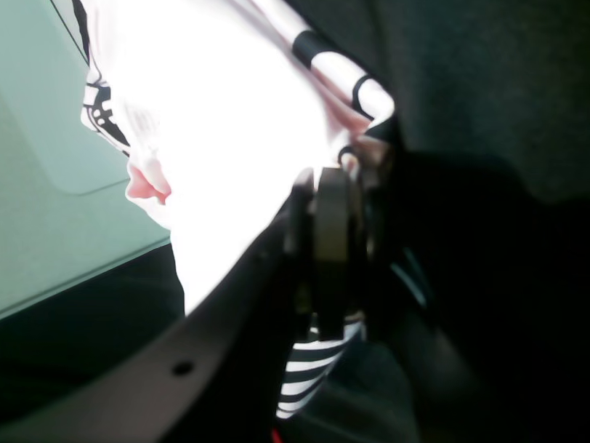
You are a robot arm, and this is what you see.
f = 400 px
Operator: How far is it from the surface at (138,233) over to the surface at (30,340)?
A: 38.0 cm
B: 18.3 cm
C: 8.8 cm
D: 4.3 cm
Robot: B
Operator: Depth reading at the surface at (97,214)?
A: 59.6 cm
B: 35.8 cm
C: 99.2 cm
Robot: A
Operator: How far is the surface at (138,233) from me, looking through this camera?
A: 60.0 cm
B: 35.9 cm
C: 100.1 cm
Robot: A
Operator: Depth of the surface at (46,158) from the viewer?
A: 40.1 cm
B: 134.3 cm
C: 89.8 cm
D: 60.0 cm
Robot: D
